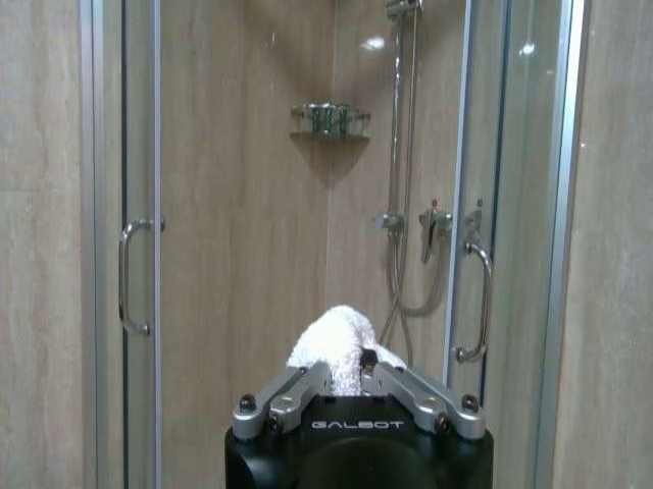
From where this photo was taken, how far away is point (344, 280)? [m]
About 1.339 metres.
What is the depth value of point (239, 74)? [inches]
About 44.8 inches.
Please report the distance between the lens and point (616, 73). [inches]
About 26.9 inches.
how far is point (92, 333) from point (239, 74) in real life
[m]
About 0.740 metres.
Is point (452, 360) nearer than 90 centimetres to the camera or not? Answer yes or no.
Yes.
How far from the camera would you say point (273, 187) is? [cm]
About 125.5 centimetres.
